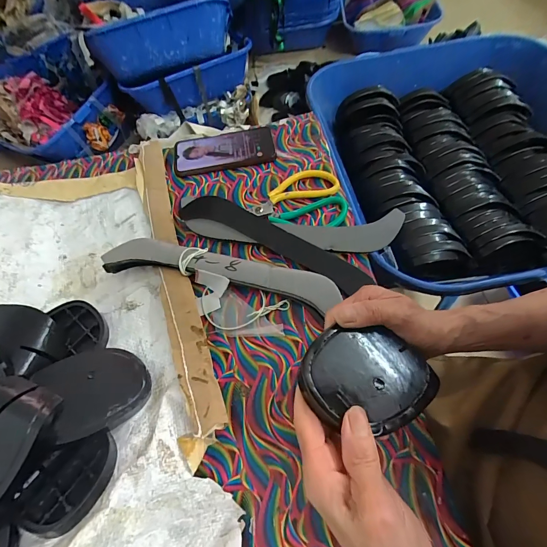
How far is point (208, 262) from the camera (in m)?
0.374
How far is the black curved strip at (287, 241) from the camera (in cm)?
41.4
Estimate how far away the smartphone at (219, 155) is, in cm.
51.7
